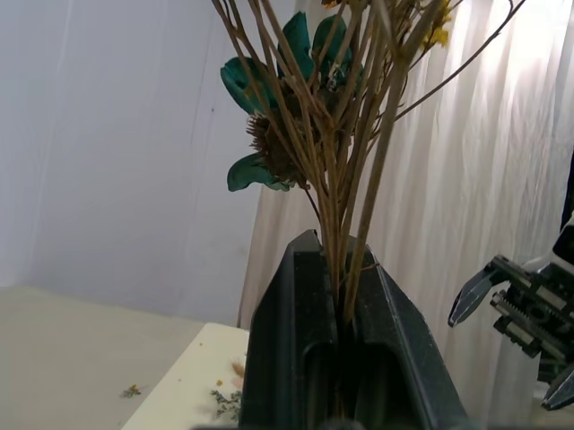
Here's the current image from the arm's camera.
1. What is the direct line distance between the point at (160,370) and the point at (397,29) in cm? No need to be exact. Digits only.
54
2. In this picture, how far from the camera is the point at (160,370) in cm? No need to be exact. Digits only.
50
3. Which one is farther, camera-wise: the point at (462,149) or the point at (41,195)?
point at (462,149)
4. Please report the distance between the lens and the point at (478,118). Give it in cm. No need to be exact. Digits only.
108
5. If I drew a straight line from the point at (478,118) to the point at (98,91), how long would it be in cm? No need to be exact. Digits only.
106
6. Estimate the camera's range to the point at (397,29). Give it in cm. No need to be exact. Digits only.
7
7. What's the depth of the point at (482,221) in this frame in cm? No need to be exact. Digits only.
108
